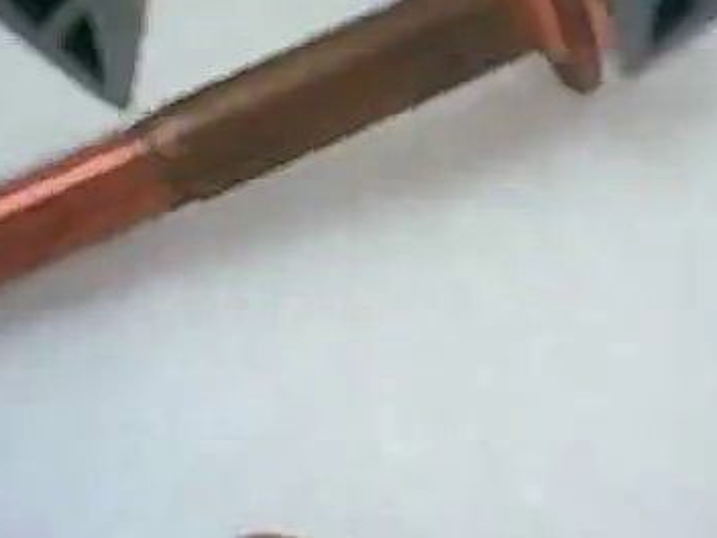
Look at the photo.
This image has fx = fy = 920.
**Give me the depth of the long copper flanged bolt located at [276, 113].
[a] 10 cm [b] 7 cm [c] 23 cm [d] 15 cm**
d

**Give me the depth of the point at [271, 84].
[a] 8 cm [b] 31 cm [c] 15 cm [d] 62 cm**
c

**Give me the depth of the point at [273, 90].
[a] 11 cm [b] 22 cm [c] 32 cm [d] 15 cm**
d

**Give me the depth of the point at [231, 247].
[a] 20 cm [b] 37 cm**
a

